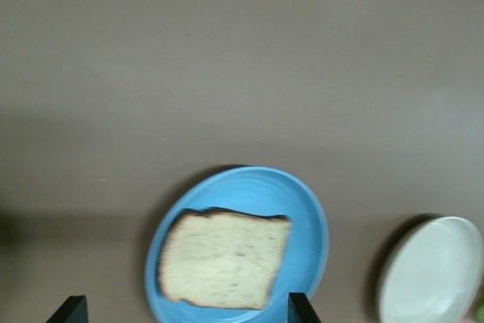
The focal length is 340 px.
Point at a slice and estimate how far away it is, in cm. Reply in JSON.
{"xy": [221, 255], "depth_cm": 33.5}
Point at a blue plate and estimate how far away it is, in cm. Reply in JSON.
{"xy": [259, 191], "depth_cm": 35.1}
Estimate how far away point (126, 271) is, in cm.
32.2
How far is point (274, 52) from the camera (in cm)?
33.5
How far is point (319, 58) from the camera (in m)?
0.355
